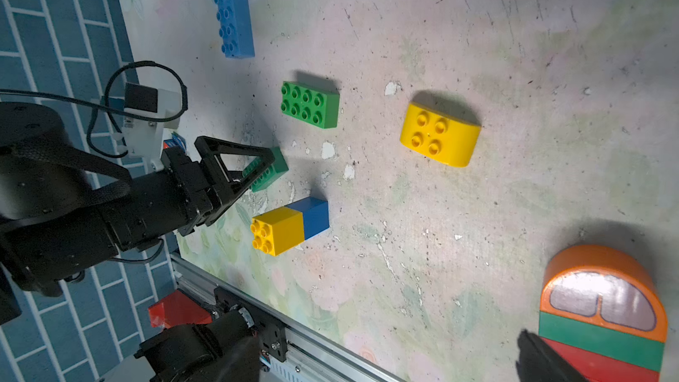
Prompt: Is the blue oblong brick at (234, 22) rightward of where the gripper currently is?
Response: No.

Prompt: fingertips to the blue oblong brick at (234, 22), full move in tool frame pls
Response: 17.2 cm left, 10.0 cm up, 30.4 cm forward.

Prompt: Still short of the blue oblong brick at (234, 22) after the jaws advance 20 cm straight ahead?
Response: Yes.

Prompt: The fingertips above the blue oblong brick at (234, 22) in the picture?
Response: No.

